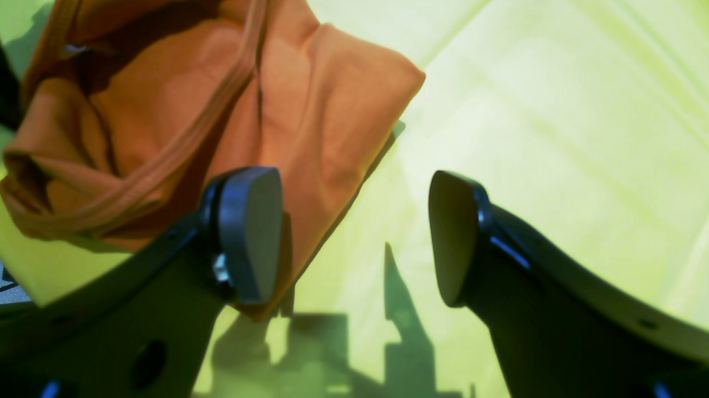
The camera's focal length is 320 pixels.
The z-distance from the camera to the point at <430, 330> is 21.6 centimetres.
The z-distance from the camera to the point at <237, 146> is 16.7 centimetres.
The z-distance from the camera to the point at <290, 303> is 20.5 centimetres.
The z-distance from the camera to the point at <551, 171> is 24.9 centimetres.
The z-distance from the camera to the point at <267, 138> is 17.8 centimetres.
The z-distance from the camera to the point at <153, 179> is 14.6 centimetres.
